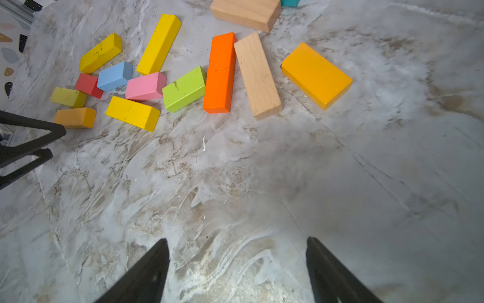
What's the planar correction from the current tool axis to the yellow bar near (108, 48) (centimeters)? 23 cm to the left, 10 cm up
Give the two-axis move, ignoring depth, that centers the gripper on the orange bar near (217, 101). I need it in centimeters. 2 cm to the left, 5 cm up
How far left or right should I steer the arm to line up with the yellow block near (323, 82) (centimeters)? 7 cm to the right
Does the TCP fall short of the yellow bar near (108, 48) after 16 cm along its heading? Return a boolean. True
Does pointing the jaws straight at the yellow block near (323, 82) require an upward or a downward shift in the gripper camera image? Up
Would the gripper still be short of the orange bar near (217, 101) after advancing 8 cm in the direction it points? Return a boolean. True
